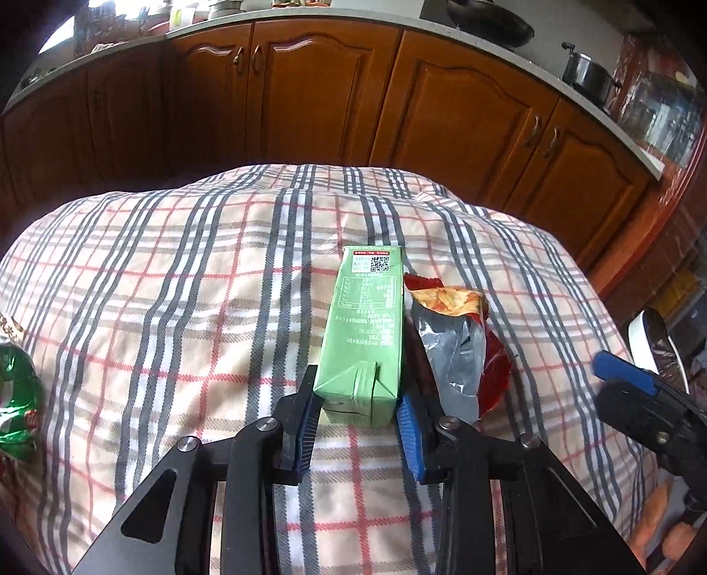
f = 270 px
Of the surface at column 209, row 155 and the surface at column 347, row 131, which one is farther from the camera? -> surface at column 209, row 155
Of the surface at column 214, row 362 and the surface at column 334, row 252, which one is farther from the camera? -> surface at column 334, row 252
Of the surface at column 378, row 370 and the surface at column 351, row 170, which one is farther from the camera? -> surface at column 351, row 170
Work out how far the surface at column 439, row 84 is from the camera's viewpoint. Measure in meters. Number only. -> 0.539
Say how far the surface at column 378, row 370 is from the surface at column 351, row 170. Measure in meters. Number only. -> 0.428
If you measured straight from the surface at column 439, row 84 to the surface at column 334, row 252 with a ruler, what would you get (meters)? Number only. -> 0.684
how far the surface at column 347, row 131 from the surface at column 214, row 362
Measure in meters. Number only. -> 0.802
